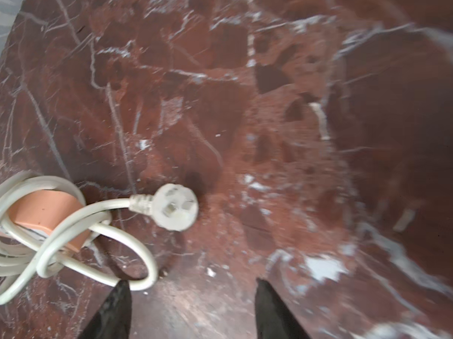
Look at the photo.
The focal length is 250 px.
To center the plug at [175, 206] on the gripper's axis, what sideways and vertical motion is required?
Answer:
13 mm left, then 34 mm down
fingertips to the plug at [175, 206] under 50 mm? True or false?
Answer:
false
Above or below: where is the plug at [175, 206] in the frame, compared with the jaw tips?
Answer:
above
